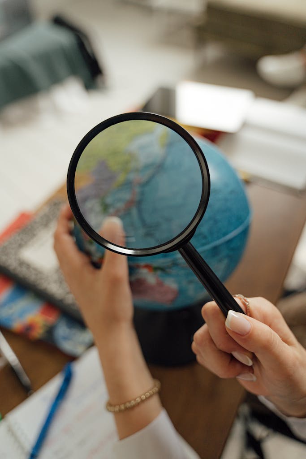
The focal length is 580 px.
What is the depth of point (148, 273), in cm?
63.7
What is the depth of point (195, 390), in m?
0.703
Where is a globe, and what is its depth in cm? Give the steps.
Pixel: (207, 238)
Edges: (77, 197), (244, 247)
Apparent size = √((244 − 77)² + (247 − 197)²) = 174 px
True size ≈ 19.4 cm
Distance from the camera = focal length × true size / apparent size = 580 × 19.4 / 174 = 64.7 cm
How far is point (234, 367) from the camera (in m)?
0.589
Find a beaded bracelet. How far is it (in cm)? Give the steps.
Pixel: (134, 400)
Edges: (108, 410), (160, 387)
Apparent size = √((160 − 108)² + (410 − 387)²) = 57 px
True size ≈ 6.2 cm
Distance from the camera = focal length × true size / apparent size = 580 × 6.2 / 57 = 63.1 cm
